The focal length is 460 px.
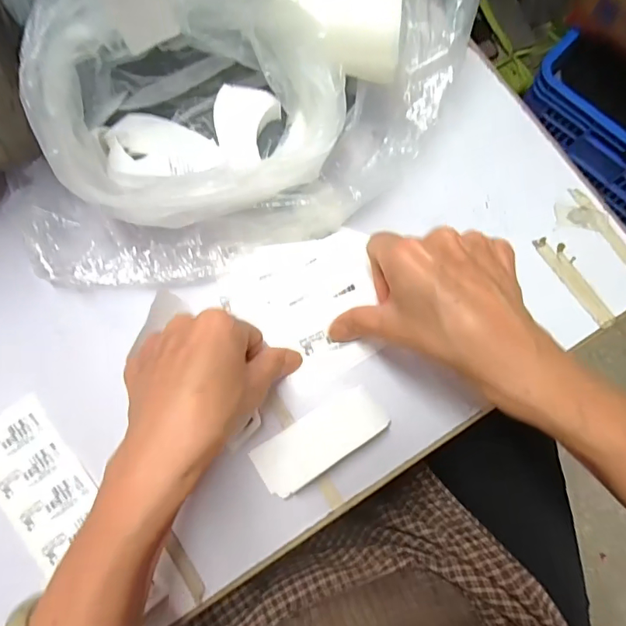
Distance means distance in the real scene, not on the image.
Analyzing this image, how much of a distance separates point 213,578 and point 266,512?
52 millimetres

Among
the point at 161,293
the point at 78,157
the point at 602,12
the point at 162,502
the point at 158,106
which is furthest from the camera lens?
the point at 602,12

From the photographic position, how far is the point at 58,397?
0.32m

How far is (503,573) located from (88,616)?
28.1 cm

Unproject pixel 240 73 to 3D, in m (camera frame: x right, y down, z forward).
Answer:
(-0.050, -0.163, 0.315)

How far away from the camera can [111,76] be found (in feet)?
0.93

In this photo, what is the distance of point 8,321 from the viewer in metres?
0.33

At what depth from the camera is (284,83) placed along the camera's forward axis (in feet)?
0.96

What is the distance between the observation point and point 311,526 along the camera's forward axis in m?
0.30

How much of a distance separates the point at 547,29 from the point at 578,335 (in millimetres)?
1105

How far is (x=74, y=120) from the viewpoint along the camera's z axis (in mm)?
254

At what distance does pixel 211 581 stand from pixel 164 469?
129mm

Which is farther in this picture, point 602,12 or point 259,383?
point 602,12

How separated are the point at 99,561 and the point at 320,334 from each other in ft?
0.58

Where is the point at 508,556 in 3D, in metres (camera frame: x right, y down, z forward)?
(0.145, 0.180, 0.342)

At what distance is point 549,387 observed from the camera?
8.97 inches

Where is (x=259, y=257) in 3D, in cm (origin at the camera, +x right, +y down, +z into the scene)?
(-3.7, -3.8, 31.7)

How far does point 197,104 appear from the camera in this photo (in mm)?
323

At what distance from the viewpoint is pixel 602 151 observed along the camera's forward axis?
91.3cm

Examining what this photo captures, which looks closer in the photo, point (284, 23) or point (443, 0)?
point (284, 23)

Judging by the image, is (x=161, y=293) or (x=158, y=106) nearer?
(x=161, y=293)

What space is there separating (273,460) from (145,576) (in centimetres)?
10.5

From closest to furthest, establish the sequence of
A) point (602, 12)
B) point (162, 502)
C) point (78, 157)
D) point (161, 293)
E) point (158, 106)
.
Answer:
1. point (162, 502)
2. point (78, 157)
3. point (161, 293)
4. point (158, 106)
5. point (602, 12)
